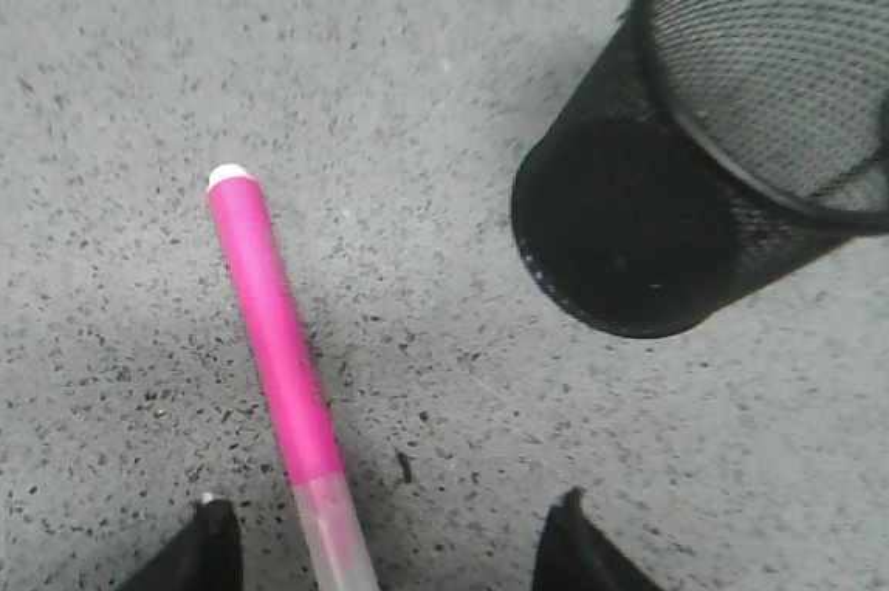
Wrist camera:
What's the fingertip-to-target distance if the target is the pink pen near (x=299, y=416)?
0.099 m
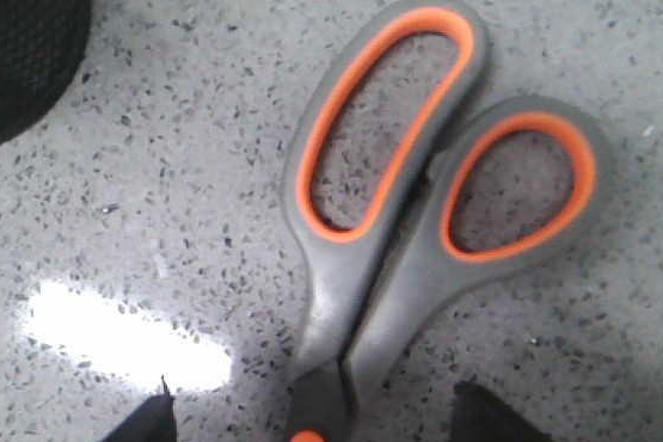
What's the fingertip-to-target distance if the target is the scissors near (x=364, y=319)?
0.042 m
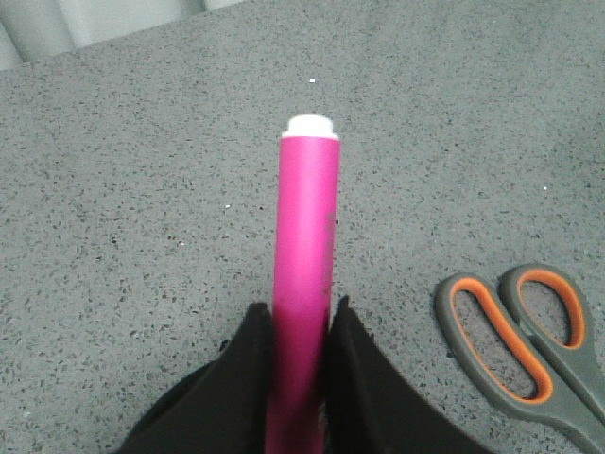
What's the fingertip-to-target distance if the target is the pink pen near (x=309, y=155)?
0.047 m
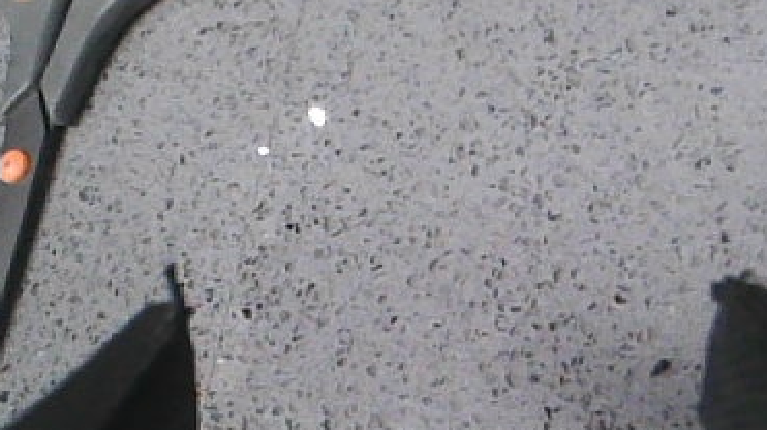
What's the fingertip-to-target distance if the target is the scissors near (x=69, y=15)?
0.235 m
